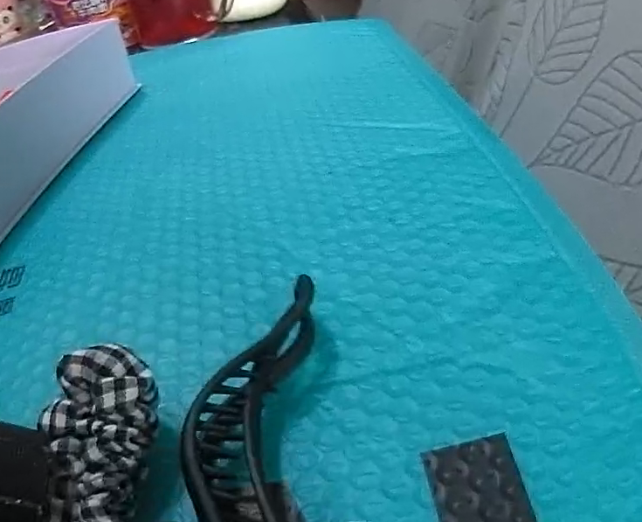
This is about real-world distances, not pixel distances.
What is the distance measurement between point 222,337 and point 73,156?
0.610 feet

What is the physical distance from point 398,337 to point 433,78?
195mm

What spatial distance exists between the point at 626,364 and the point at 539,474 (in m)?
0.049

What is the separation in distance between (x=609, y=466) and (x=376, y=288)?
0.311ft

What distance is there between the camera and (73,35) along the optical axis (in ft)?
1.107

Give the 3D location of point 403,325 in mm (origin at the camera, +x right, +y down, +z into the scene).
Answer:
(26, 20, 169)

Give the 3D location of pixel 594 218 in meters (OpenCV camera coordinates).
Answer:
(0.182, -0.038, 0.329)

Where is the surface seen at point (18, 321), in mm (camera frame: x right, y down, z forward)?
(-118, 19, 187)

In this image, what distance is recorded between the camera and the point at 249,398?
0.141m

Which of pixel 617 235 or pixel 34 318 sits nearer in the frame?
pixel 34 318

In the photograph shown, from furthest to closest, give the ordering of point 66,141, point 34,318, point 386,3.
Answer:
point 386,3 → point 66,141 → point 34,318

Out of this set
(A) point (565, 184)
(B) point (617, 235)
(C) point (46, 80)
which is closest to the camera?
(C) point (46, 80)

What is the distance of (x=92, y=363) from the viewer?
0.128m

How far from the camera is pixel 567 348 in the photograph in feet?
0.498

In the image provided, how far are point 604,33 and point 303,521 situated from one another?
1.221ft

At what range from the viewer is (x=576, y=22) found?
13.56 inches

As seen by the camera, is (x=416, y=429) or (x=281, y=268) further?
(x=281, y=268)

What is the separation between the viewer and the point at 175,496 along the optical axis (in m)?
0.129

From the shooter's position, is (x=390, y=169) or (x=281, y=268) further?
(x=390, y=169)

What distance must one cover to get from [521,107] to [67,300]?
0.359 m

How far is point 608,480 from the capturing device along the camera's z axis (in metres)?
0.119

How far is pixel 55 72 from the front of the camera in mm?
271

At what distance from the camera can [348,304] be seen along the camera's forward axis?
0.178m
